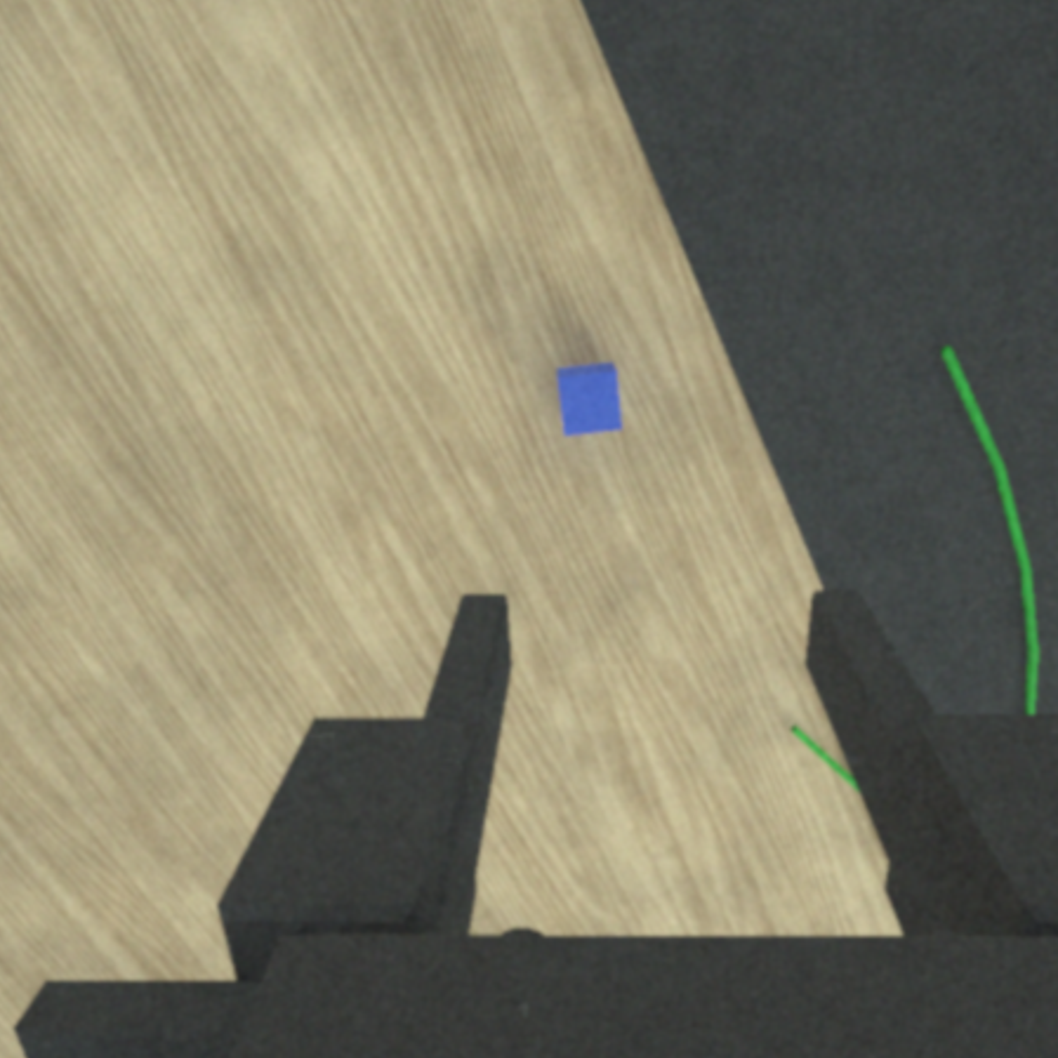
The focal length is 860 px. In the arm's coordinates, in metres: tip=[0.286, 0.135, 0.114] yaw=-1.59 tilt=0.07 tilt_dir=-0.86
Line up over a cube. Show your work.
Cube: at (590, 399)
Spot straight below the gripper: (597, 400)
Gap right in the image ≈ -0.002 m
Gap up in the image ≈ 0.001 m
Image right, in the arm's axes = (cos(yaw), sin(yaw)) = (cos(-1.59), sin(-1.59)) = (-0.019, -1.000)
Image up, in the arm's axes = (-sin(yaw), cos(yaw)) = (1.000, -0.019)
Move = gap right · image right + gap up · image up = -0.002 · (-0.019, -1.000) + 0.001 · (1.000, -0.019) = (0.001, 0.002) m
Target = tip + move = (0.286, 0.135) + (0.001, 0.002) = (0.287, 0.137) m
Length of the move = √(0.001² + 0.002²) = 0.002 m
Lined up before moving (within 0.02 m)? 0.002 < 0.02, so yes
